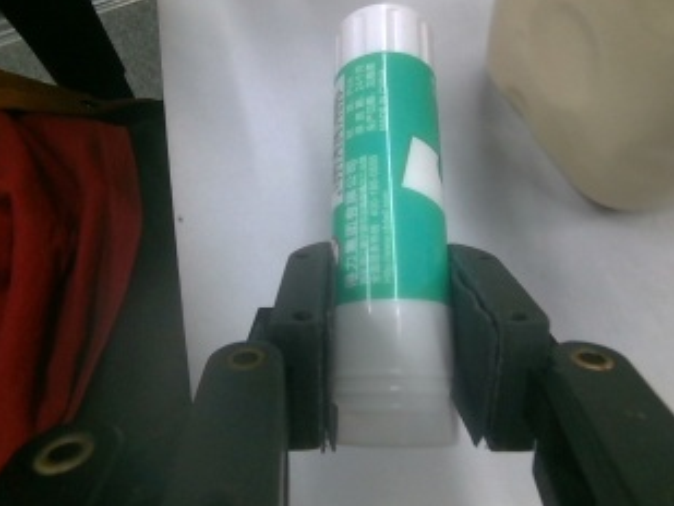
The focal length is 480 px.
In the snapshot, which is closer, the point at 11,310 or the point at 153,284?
the point at 11,310

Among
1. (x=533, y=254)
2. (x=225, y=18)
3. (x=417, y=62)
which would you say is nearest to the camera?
(x=417, y=62)

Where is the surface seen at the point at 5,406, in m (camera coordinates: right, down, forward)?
(-0.145, 0.067, 0.209)

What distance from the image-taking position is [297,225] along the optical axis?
0.163m

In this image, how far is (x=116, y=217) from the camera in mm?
262

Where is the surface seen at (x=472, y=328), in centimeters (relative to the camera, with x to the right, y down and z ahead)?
(2.1, 1.1, 7.1)

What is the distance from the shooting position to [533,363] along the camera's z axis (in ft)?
0.220

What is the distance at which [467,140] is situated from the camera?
0.165 m

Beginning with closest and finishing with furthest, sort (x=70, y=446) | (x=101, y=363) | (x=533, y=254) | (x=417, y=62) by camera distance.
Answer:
(x=70, y=446)
(x=417, y=62)
(x=533, y=254)
(x=101, y=363)

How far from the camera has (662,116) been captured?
0.332 feet

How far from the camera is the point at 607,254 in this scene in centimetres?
14.5

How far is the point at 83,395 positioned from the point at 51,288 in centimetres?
5.5

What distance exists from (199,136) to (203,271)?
55 mm

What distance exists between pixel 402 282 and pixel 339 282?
11mm

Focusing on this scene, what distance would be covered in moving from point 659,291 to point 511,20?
0.091 metres

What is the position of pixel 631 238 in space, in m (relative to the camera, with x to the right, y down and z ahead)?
(0.092, -0.004, 0.146)

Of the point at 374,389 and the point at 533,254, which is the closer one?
the point at 374,389

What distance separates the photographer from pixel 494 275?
0.254ft

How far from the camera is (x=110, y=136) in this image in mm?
315

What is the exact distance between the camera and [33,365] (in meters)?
0.221

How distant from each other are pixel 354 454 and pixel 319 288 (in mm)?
82

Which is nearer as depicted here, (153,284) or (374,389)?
(374,389)

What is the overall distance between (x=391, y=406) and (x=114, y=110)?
0.400 metres
